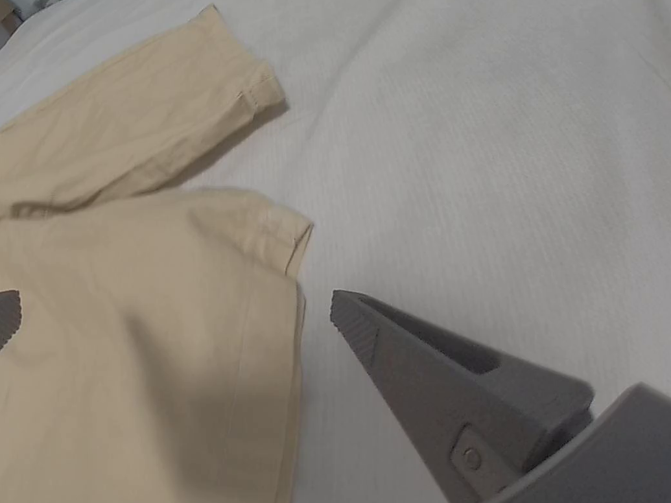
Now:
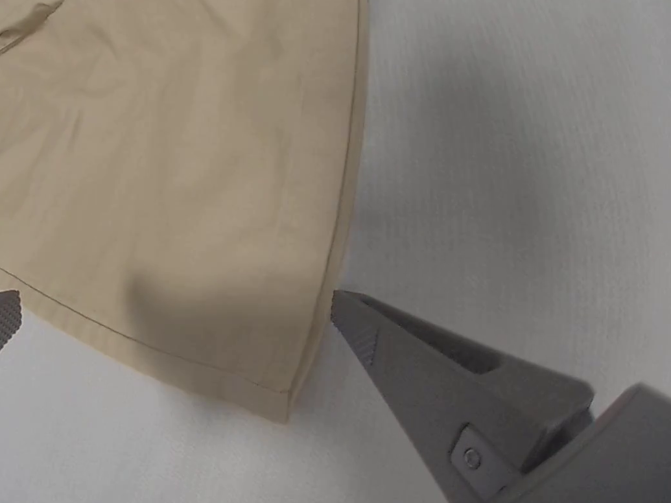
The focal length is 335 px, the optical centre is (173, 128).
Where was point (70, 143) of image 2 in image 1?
[0, 410]
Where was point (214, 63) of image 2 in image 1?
[142, 378]
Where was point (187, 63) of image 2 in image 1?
[115, 364]
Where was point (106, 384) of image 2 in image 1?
out of view
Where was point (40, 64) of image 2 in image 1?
out of view
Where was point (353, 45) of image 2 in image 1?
[294, 403]
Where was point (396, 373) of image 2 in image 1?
on the gripper
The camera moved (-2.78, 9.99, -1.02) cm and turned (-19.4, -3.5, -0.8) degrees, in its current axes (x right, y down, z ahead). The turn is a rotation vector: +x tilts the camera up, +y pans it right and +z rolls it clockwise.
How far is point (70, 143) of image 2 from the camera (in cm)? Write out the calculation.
In image 1: (0, 410)
Lens distortion: too large to triangulate
Depth by eye ≈ 21.9 cm
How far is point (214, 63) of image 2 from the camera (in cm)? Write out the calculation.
In image 1: (142, 378)
Lens distortion: too large to triangulate
Depth by eye ≈ 17.7 cm
